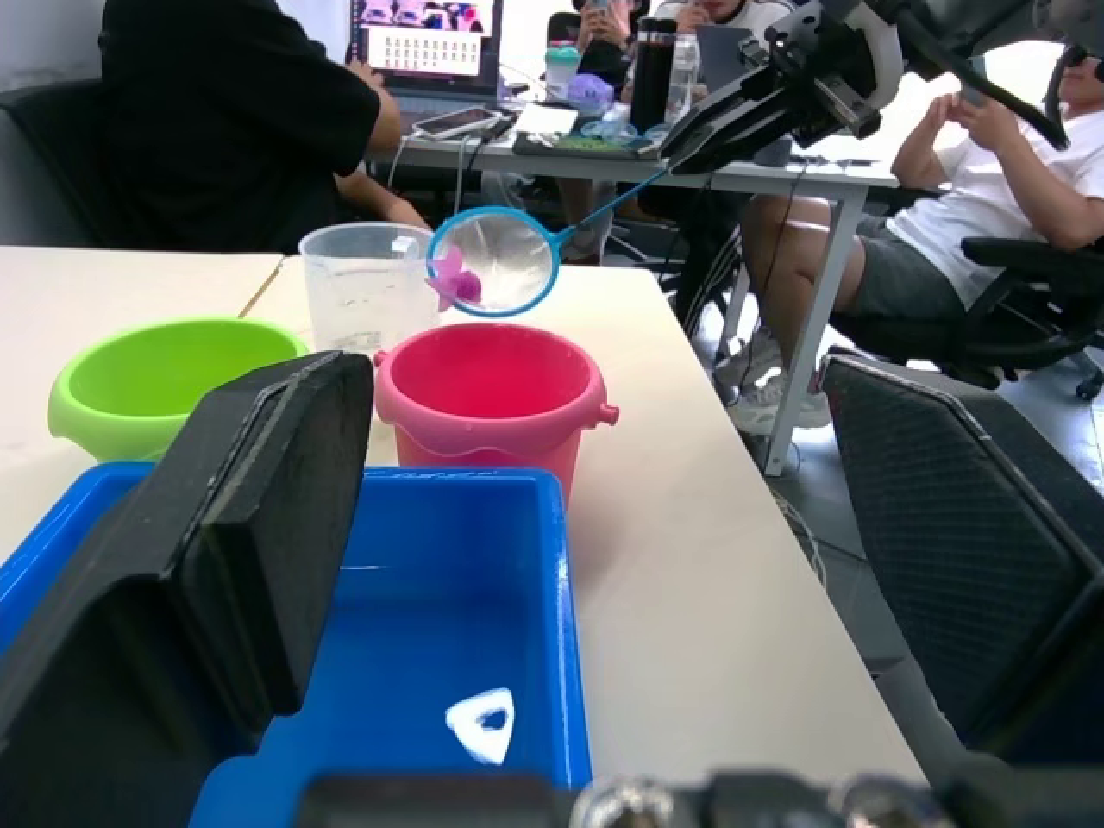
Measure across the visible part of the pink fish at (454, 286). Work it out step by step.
Actual size ≈ 3.0 cm
Edge pixels: (443, 259), (462, 303)
Size in pixels = √((462 − 443)² + (303 − 259)²) = 48 px
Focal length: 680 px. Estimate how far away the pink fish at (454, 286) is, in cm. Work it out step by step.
Distance from the camera = focal length × actual size / size in pixels = 680 × 3.0 / 48 = 42.5 cm
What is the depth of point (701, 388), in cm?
49.9
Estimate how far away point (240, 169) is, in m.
0.95
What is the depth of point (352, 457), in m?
0.09
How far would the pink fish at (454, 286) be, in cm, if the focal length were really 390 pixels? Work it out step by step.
Distance from the camera = focal length × actual size / size in pixels = 390 × 3.0 / 48 = 24.4 cm
